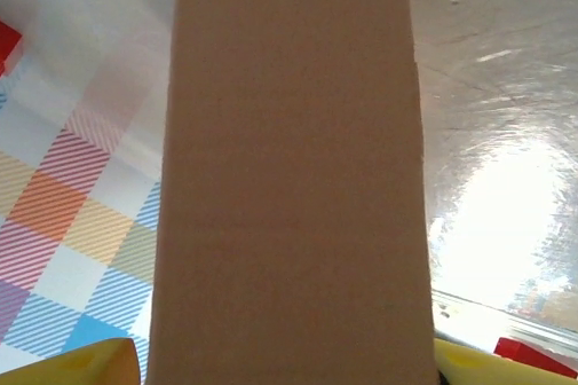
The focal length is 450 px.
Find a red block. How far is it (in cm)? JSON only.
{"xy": [512, 350], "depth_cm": 42.8}
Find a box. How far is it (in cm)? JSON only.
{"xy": [291, 344], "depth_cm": 6.6}
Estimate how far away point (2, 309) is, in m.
0.695
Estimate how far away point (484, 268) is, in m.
0.254
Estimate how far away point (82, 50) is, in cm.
23.7
